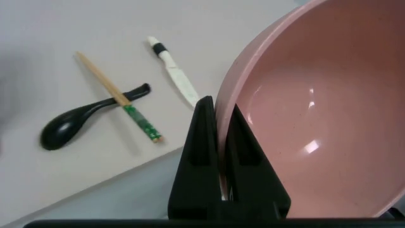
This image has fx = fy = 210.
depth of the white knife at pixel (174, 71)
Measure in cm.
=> approx. 38 cm
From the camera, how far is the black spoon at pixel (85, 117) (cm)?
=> approx. 28 cm
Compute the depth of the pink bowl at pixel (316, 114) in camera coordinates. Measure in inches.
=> approx. 6 in
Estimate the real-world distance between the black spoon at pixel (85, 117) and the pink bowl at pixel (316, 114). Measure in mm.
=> approx. 274 mm
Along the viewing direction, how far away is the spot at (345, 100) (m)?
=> approx. 0.15 m
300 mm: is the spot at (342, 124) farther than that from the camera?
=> nope
